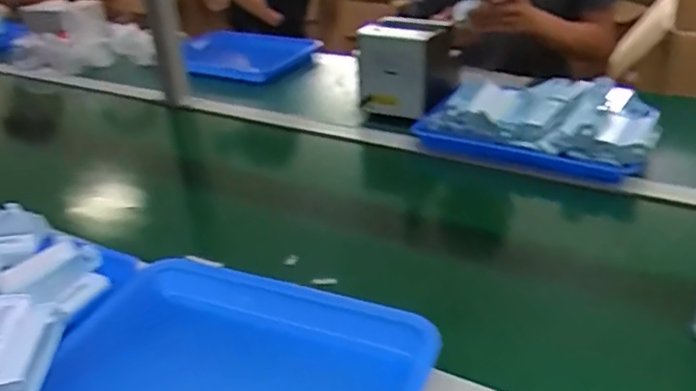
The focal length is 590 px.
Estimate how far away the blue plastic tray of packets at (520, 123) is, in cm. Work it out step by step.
Opposite edges: (437, 104), (658, 140)
Actual span ≈ 35.6 cm
Span in the image = √((658 - 437)² + (140 - 104)²) = 224 px
Distance from the camera = focal length × actual span / span in the image = 590 × 35.6 / 224 = 93.8 cm
